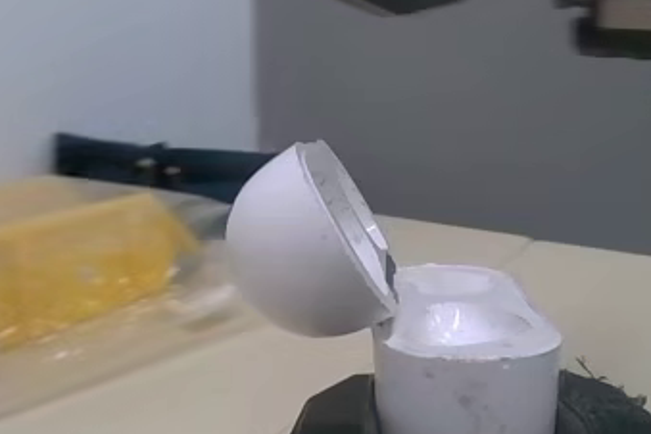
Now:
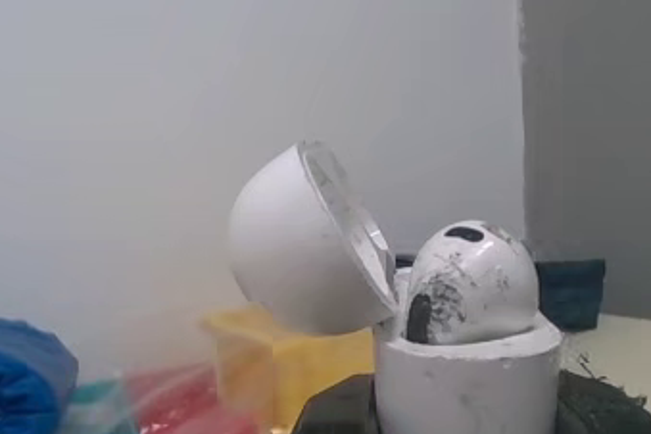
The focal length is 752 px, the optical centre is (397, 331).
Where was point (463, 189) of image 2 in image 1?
[188, 71]
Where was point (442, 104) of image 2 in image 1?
out of view
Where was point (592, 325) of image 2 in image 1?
hidden
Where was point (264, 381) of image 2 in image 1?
out of view
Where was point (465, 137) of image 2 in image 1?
[188, 14]
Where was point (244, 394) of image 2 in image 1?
out of view
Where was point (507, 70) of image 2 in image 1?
out of view
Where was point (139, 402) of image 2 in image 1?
out of view
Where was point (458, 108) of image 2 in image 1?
out of view
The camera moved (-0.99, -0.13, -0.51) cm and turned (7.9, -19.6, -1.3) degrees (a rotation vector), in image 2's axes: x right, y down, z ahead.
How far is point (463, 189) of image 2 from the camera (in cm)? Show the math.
Same point in image 1: (188, 71)
Lens distortion: small
Corrected for the turn = (188, 71) rotated by (-7.9, 19.6, 1.3) degrees = (458, 188)
Parallax in x = 458 − 463 = -5 px, too small to triangulate
Depth ≈ 88.6 cm
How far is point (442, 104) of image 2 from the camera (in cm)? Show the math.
Same point in image 1: out of view, so can't triangulate
Depth ≈ 84.8 cm
